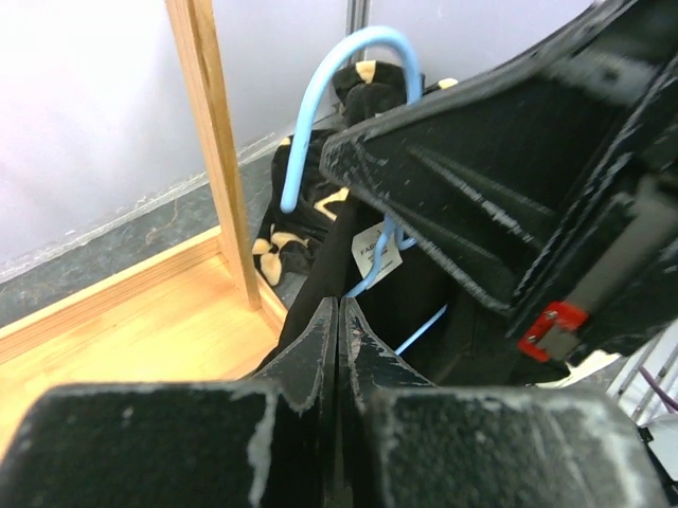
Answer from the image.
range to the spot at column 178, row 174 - 0.732 metres.
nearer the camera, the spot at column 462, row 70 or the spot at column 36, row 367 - The spot at column 36, row 367.
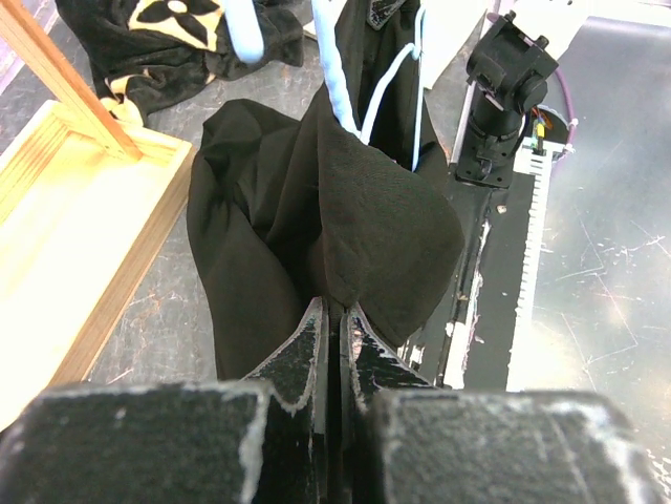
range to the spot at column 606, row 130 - 0.550 metres.
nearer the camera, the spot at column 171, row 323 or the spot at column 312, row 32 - The spot at column 171, row 323.
